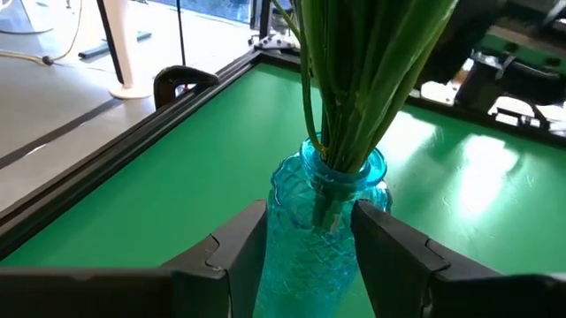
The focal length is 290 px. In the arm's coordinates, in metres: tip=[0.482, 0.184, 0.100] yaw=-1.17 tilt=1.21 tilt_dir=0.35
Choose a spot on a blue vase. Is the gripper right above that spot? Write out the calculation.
Blue vase: pixel (323, 221)
Spot straight below the gripper: (312, 211)
Error right in the image ≈ 0.003 m
Error up in the image ≈ -0.006 m
Image right, in the arm's axes = (cos(yaw), sin(yaw)) = (cos(-1.17), sin(-1.17)) = (0.390, -0.921)
Image up, in the arm's axes = (-sin(yaw), cos(yaw)) = (0.921, 0.390)
Move = error right × image right + error up × image up = 0.003 × (0.390, -0.921) + (-0.006) × (0.921, 0.390) = (-0.004, -0.005) m
Target = tip + move = (0.482, 0.184) + (-0.004, -0.005) = (0.478, 0.179) m
Length of the move = √((-0.004)² + (-0.005)²) = 0.006 m
Lined up (within 0.02 m)? 0.006 < 0.02, so yes
